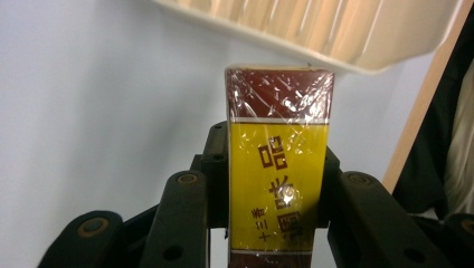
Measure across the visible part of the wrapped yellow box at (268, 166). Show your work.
Actual span ≈ 2.8 cm
Endpoints: (229, 166), (323, 166)
Apparent span = 323 − 229 = 94 px
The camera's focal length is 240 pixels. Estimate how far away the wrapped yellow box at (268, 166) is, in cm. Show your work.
Distance from the camera = focal length × actual span ÷ apparent span = 240 × 2.8 ÷ 94 = 7.1 cm
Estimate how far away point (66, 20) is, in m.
0.231
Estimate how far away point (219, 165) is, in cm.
8.2
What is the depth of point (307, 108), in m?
0.069
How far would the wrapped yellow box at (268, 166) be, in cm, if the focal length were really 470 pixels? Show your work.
Distance from the camera = focal length × actual span ÷ apparent span = 470 × 2.8 ÷ 94 = 14.0 cm
